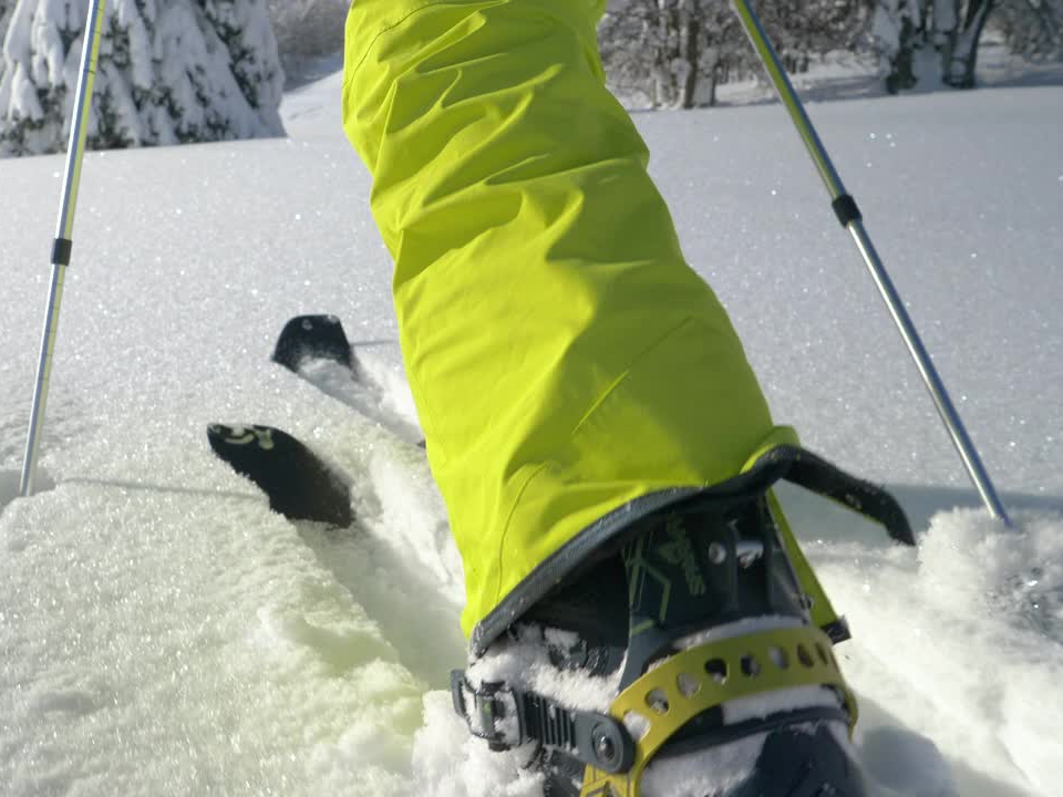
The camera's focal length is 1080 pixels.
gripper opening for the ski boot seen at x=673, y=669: 11.5 cm
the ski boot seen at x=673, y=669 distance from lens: 42.0 cm
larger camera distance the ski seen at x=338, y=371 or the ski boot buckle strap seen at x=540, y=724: the ski
